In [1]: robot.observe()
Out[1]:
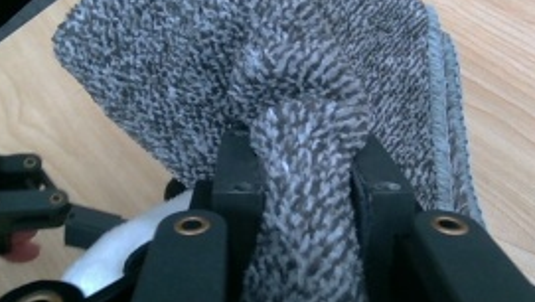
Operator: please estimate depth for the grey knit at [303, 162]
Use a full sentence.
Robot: Seen from the camera, the grey knit at [303, 162] lies at a depth of 7.9 centimetres.
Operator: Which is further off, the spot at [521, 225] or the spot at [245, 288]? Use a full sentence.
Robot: Comparing the spot at [521, 225] with the spot at [245, 288], the object at greater depth is the spot at [521, 225].
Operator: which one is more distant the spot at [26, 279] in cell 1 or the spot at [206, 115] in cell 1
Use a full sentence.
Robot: When the spot at [26, 279] in cell 1 and the spot at [206, 115] in cell 1 are compared by camera distance, the farther is the spot at [26, 279] in cell 1.
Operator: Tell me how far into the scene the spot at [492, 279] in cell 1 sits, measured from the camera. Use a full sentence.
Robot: The depth of the spot at [492, 279] in cell 1 is 5.9 centimetres.
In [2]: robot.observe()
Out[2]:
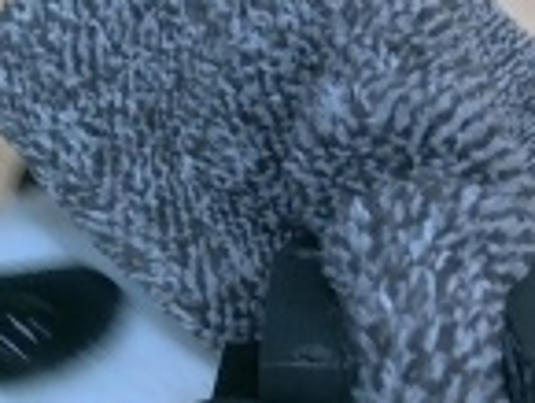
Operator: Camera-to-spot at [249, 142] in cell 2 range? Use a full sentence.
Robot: The spot at [249, 142] in cell 2 sits 10.1 centimetres from the camera.
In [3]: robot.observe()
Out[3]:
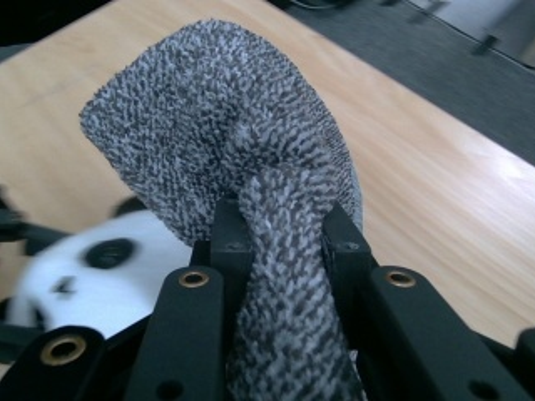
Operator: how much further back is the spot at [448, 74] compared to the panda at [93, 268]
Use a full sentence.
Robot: Along the optical axis, the spot at [448, 74] is offset behind the panda at [93, 268] by 112.9 centimetres.
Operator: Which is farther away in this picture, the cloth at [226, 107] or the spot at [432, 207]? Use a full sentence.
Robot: In this photo, of the cloth at [226, 107] and the spot at [432, 207], the more distant one is the spot at [432, 207].
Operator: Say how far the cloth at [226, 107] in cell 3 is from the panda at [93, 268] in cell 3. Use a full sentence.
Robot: The segment joining the cloth at [226, 107] in cell 3 and the panda at [93, 268] in cell 3 has a length of 12.5 centimetres.
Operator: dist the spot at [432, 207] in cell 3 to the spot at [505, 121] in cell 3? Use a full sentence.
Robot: The distance separating the spot at [432, 207] in cell 3 and the spot at [505, 121] in cell 3 is roughly 113.4 centimetres.
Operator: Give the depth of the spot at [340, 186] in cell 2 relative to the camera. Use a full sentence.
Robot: The range from the camera to the spot at [340, 186] in cell 2 is 9.2 centimetres.
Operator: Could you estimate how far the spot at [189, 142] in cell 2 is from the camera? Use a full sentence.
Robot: Along the camera's viewing axis, the spot at [189, 142] in cell 2 is 10.4 centimetres out.
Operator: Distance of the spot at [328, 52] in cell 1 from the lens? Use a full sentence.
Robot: The range from the camera to the spot at [328, 52] in cell 1 is 8.6 centimetres.
